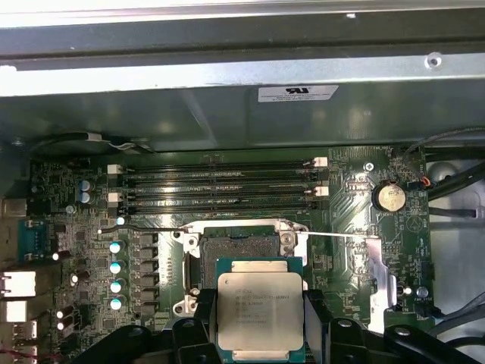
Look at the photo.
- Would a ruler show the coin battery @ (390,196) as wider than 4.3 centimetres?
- no
